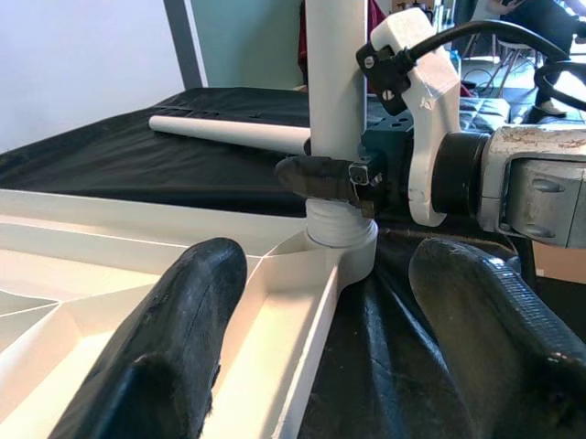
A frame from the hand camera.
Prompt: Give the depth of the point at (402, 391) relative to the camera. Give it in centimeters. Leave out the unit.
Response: 19.0

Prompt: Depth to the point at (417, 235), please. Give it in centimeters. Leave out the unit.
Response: 29.6

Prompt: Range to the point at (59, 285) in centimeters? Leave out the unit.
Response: 27.4

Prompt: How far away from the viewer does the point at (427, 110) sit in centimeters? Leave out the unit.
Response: 17.3

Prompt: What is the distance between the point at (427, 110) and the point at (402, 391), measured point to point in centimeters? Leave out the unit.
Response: 14.2

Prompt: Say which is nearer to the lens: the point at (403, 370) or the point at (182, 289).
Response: point at (182, 289)

